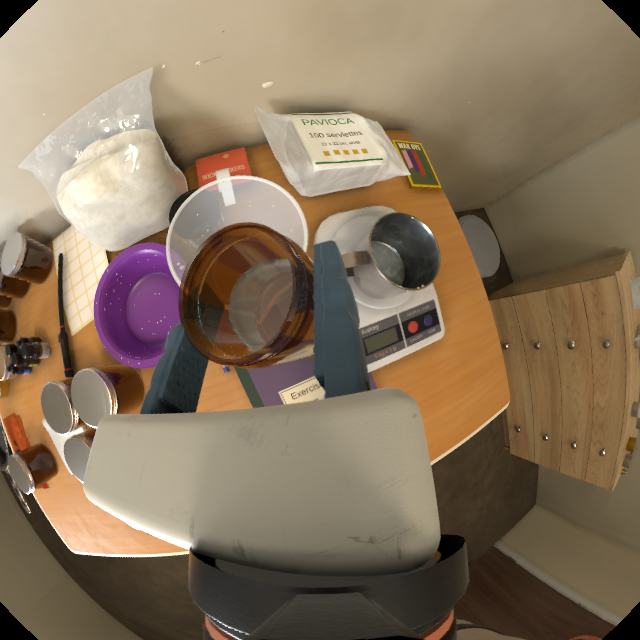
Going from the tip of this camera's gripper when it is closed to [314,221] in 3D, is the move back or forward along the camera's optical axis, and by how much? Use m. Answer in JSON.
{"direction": "forward", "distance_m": 0.218}

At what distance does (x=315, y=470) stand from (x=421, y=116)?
576 millimetres

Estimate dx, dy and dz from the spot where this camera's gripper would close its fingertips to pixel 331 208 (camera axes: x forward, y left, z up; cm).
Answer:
(22.5, -1.8, 13.5)

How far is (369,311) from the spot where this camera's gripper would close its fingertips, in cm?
20.7

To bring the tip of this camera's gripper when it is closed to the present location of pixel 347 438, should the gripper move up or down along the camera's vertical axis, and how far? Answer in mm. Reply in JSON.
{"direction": "down", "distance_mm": 55}

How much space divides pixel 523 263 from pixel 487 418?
50.91 inches

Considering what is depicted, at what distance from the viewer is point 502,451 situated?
1193 mm

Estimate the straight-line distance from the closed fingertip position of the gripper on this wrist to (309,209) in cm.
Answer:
25.5

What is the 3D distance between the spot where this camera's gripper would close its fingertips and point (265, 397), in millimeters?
237

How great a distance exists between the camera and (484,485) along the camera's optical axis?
1154 mm

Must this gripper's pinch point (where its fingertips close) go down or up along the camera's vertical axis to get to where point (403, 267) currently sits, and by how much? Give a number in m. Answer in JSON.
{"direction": "up", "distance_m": 0.040}

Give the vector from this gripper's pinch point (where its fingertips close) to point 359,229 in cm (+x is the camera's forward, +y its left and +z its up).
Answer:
(19.3, -5.3, 9.0)

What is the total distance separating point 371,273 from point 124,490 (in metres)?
0.260

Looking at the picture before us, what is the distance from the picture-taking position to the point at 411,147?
392mm

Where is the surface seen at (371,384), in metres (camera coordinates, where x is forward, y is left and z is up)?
(0.345, -0.072, -0.090)

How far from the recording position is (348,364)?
73 millimetres

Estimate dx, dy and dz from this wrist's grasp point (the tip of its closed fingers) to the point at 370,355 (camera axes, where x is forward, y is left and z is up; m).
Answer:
(0.197, -0.067, -0.078)

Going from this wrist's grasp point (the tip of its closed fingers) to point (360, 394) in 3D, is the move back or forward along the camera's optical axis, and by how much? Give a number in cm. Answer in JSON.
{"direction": "back", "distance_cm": 7.7}

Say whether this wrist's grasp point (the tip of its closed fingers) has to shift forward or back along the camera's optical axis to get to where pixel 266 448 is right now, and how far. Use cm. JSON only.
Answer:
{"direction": "back", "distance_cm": 8.1}

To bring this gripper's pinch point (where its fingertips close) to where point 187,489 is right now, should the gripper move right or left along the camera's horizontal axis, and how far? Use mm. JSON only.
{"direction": "left", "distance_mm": 33}
